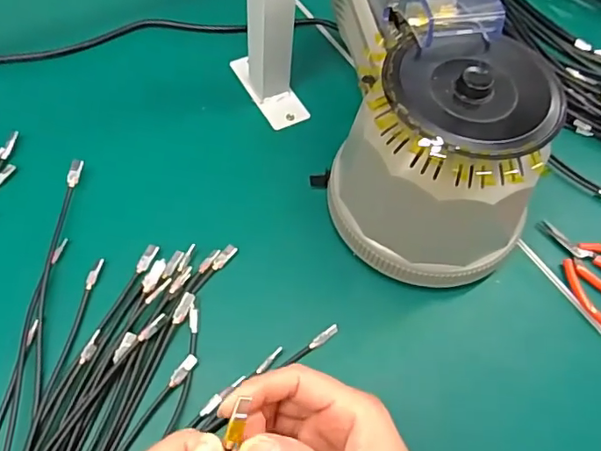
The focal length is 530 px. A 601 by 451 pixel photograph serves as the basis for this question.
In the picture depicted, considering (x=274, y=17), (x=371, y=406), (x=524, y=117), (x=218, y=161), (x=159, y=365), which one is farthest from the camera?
(x=218, y=161)

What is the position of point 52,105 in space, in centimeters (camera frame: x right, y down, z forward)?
(-22.5, -10.9, 49.1)

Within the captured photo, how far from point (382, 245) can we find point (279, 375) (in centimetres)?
16.7

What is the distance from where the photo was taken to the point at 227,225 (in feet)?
1.481

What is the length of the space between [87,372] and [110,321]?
0.037 m

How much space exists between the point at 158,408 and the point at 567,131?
45.8cm

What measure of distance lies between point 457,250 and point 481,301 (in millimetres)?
48

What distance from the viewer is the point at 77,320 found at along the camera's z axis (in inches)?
15.60

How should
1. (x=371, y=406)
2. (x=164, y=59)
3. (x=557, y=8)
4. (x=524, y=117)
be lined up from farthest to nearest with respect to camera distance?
(x=557, y=8) → (x=164, y=59) → (x=524, y=117) → (x=371, y=406)

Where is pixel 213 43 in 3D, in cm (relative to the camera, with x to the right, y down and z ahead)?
(-9.0, -19.1, 55.6)

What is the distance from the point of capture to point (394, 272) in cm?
40.8

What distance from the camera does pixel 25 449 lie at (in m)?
0.344

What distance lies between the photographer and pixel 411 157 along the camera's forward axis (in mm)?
342

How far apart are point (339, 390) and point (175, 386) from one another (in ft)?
0.492

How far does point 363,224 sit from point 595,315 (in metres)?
0.196

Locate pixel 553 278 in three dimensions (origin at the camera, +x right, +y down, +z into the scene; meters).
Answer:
(0.208, 0.044, 0.431)

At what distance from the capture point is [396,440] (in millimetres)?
261

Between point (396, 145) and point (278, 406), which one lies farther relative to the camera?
point (396, 145)

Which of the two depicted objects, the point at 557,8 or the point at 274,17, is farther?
the point at 557,8

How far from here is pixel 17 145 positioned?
1.534 ft

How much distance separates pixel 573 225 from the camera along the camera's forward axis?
1.626 feet

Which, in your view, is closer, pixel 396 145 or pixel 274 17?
pixel 396 145

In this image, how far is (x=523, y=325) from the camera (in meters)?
0.403
